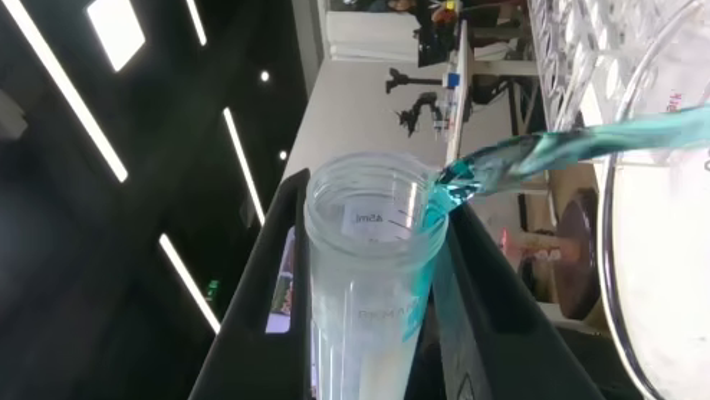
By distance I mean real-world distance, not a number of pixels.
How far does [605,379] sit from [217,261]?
5.237 metres

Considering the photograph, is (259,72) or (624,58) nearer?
(624,58)

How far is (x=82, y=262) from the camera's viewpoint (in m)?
3.853

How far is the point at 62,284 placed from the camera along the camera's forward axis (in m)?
3.694

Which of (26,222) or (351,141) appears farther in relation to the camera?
(351,141)

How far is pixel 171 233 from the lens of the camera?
481.5cm

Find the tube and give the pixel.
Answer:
(362,297)

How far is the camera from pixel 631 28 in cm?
34.0

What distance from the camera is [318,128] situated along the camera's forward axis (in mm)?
4498

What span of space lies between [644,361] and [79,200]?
14.216 ft

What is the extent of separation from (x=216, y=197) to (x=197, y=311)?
52.54 inches

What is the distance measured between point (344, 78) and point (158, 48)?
1.880m

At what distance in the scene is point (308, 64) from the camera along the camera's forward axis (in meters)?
6.353

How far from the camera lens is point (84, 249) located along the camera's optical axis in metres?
3.862

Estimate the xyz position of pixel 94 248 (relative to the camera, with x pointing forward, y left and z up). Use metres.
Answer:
(3.949, 2.309, -0.426)

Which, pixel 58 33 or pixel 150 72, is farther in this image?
pixel 150 72

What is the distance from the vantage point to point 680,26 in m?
0.292

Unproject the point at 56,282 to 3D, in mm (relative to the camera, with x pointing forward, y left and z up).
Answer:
(3654, 2462, -682)
